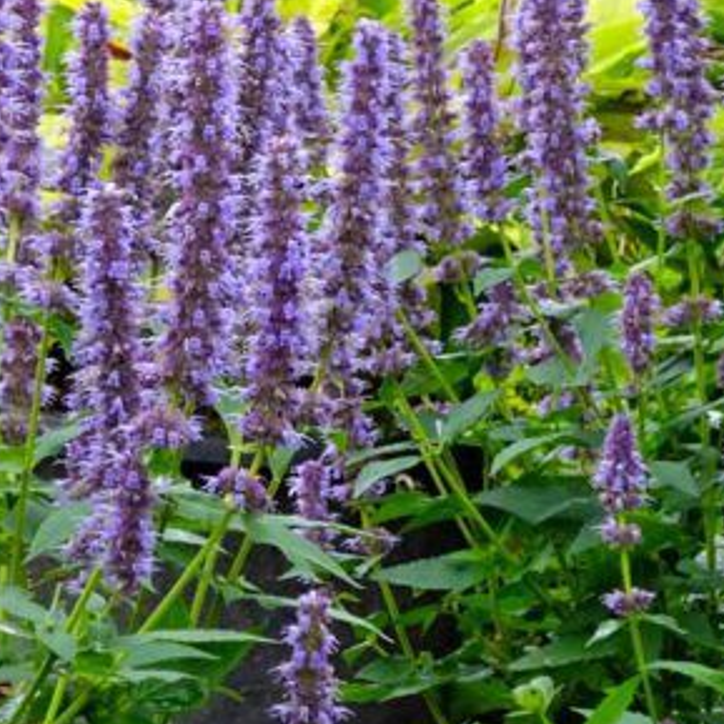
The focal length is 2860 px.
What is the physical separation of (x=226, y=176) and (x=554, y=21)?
2.19 ft

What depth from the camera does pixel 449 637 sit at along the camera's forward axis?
14.7 feet

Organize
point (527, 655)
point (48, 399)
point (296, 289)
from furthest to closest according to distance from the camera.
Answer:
point (48, 399), point (527, 655), point (296, 289)

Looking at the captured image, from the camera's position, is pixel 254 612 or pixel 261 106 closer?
pixel 261 106

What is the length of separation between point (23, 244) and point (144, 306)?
0.50 ft

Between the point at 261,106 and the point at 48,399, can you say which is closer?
the point at 261,106

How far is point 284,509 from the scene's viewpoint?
4.42m

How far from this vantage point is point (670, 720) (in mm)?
2781

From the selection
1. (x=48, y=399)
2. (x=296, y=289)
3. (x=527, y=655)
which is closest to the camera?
(x=296, y=289)

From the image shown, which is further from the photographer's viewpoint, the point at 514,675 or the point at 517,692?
the point at 514,675

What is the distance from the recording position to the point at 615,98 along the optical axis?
4.84 meters

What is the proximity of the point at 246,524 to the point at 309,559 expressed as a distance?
0.34 ft

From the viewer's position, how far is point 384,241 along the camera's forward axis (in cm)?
283

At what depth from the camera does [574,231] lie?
10.1 feet

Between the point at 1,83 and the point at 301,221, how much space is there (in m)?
0.29

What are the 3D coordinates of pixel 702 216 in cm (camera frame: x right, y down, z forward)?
(37, -16, 310)

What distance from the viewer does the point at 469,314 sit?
3714 mm

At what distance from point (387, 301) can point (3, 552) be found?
18.4 inches

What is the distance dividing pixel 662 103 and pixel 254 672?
1544mm

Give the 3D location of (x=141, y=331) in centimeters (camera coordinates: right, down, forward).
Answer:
(-19, -3, 254)

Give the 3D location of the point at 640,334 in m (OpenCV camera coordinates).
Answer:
(0.27, -0.03, 2.81)

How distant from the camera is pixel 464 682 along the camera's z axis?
3160mm

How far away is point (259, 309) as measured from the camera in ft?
7.96
